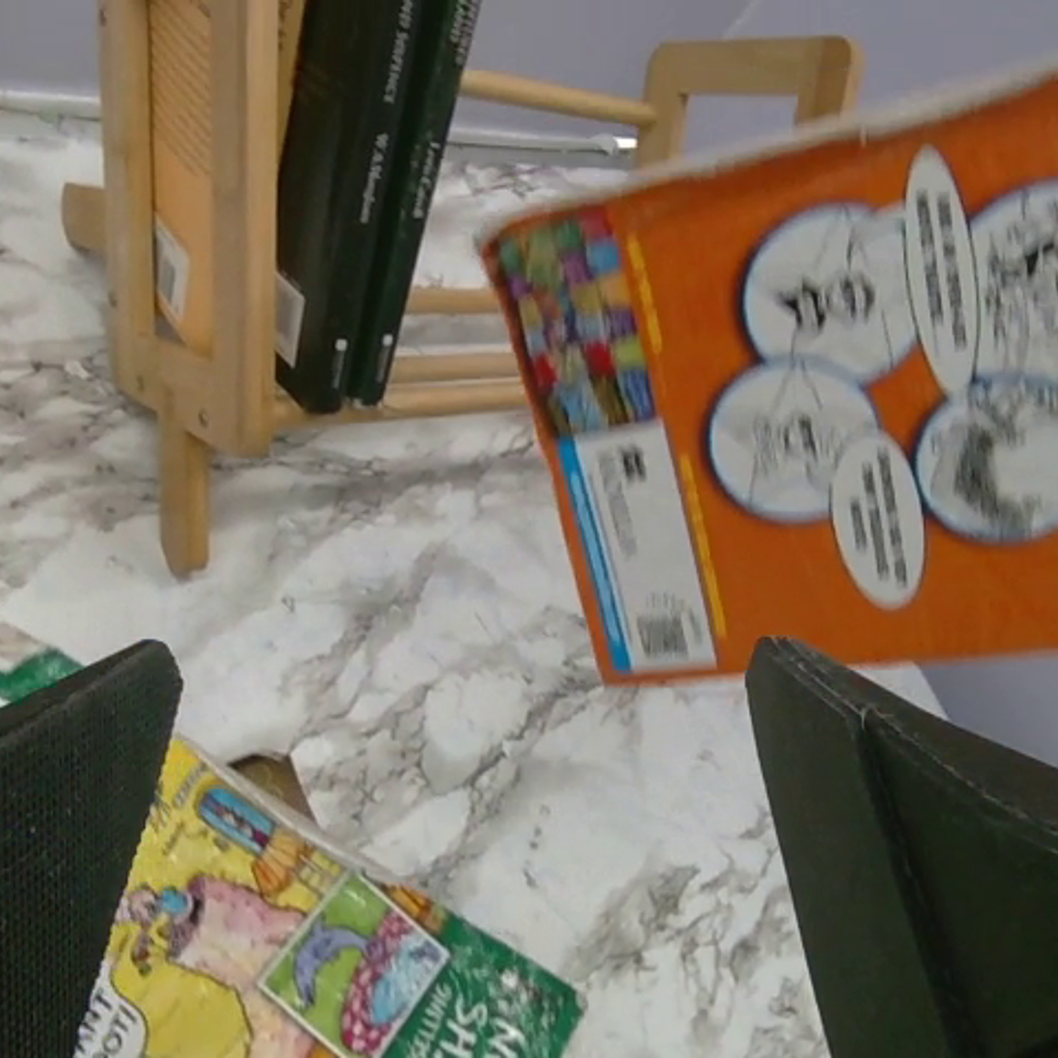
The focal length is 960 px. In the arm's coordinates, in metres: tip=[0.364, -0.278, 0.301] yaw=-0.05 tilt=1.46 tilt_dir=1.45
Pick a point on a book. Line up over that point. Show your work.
Book: at (955, 351)
Where the gripper would land: (199, 860)
Gap right in the picture: about 0.095 m
Gap up in the picture: about 0.078 m
Picture right, in the arm's axes = (cos(yaw), sin(yaw)) = (cos(-0.05), sin(-0.05)) = (0.999, -0.050)
Picture up, in the arm's axes = (-sin(yaw), cos(yaw)) = (0.050, 0.999)
Move = gap right * picture right + gap up * picture up = 0.095 * (0.999, -0.050) + 0.078 * (0.050, 0.999) = (0.099, 0.073) m
Goal = tip + move = (0.364, -0.278) + (0.099, 0.073) = (0.463, -0.205) m
Length of the move = sqrt(0.099^2 + 0.073^2) = 0.123 m
Lined up before moving (within 0.02 m)? 0.123 >= 0.02, so no
